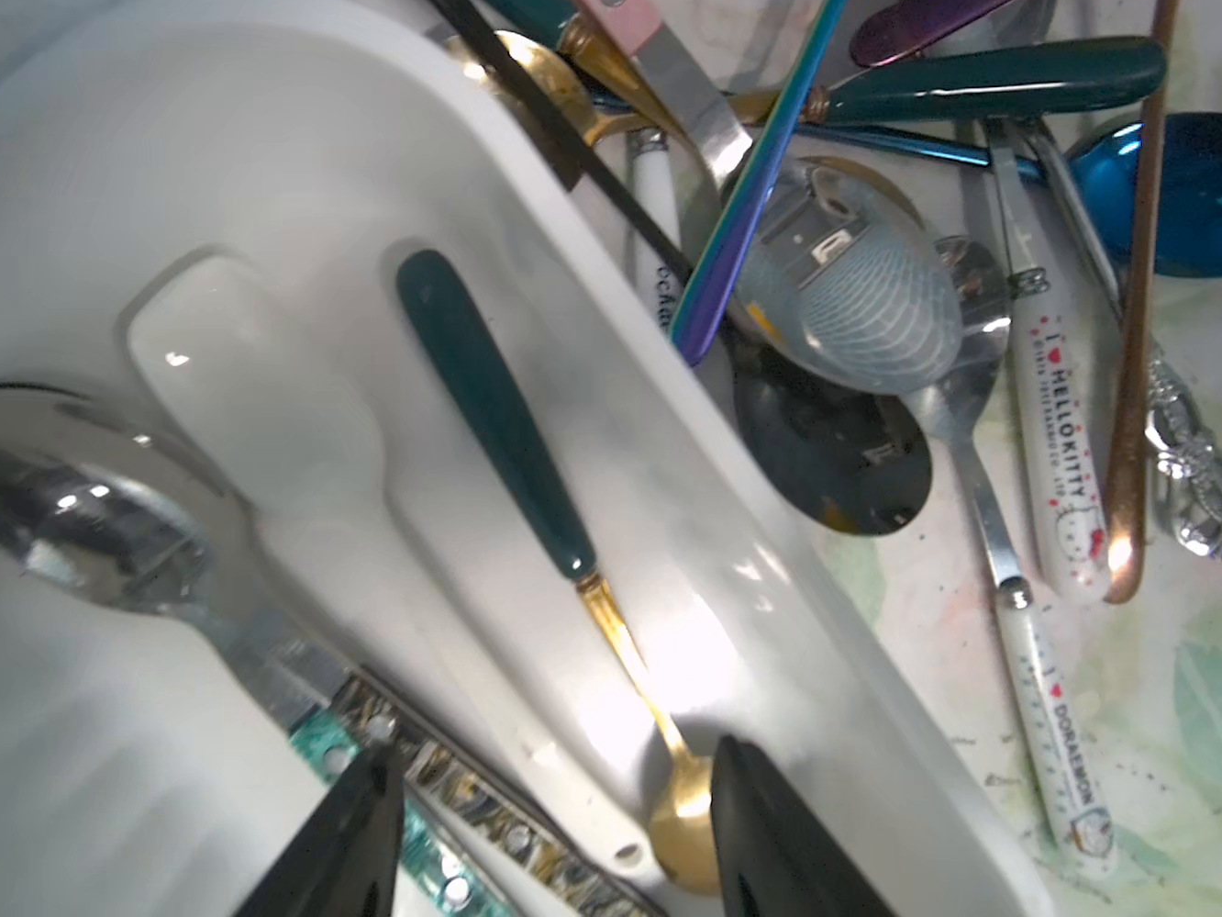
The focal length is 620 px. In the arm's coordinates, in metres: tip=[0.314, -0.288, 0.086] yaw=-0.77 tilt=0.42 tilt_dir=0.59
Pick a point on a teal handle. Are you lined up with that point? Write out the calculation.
Teal handle: at (444, 318)
Spot straight below the gripper: (537, 587)
Offset right in the picture ≈ -0.022 m
Offset up in the picture ≈ 0.065 m
Picture right, in the arm's axes = (cos(yaw), sin(yaw)) = (cos(-0.77), sin(-0.77)) = (0.718, -0.696)
Picture up, in the arm's axes = (-sin(yaw), cos(yaw)) = (0.696, 0.718)
Move = offset right × picture right + offset up × picture up = -0.022 × (0.718, -0.696) + 0.065 × (0.696, 0.718) = (0.029, 0.062) m
New position = tip + move = (0.314, -0.288) + (0.029, 0.062) = (0.343, -0.226) m
Length of the move = √(0.029² + 0.062²) = 0.068 m
Lined up (within 0.02 m)? 0.068 ≥ 0.02, so no
